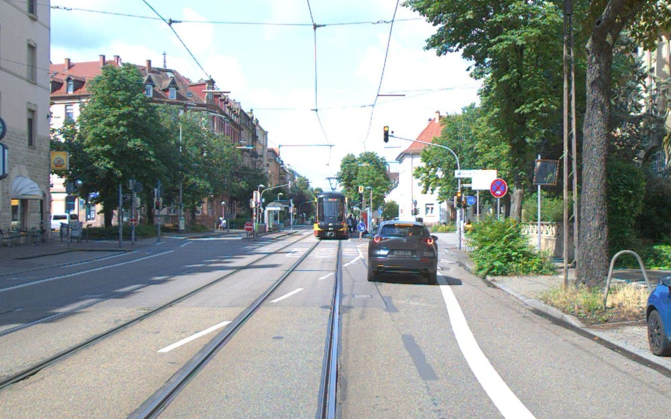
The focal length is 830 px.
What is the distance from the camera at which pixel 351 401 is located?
7175mm

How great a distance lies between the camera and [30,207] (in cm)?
4632

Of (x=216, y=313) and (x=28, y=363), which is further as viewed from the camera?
(x=216, y=313)

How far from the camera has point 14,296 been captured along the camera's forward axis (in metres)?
17.3

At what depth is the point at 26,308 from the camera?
1460 cm

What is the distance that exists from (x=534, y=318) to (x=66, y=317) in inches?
304

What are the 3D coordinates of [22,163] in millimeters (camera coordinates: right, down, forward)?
(-16864, -2358, 45216)

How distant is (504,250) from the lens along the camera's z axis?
24.6m

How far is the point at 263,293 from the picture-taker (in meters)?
17.4

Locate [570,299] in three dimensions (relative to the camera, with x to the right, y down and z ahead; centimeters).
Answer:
(439, 161, 1524)

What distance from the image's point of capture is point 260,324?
12.4m

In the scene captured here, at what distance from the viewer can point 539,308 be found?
51.7 ft

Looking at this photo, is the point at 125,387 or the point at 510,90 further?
the point at 510,90

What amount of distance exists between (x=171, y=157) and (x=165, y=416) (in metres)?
68.3

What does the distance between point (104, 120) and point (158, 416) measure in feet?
210

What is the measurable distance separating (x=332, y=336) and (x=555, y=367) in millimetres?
3105

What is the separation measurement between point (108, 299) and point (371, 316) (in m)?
6.06

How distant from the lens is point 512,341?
11106 mm

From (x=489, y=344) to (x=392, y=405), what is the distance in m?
4.12

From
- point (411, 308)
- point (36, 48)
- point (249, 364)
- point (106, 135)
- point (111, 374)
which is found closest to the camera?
point (111, 374)

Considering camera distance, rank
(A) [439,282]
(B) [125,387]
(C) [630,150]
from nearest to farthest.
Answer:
1. (B) [125,387]
2. (A) [439,282]
3. (C) [630,150]

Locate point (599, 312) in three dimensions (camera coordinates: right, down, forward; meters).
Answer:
(4.44, 1.65, 13.69)

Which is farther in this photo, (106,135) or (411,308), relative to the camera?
(106,135)
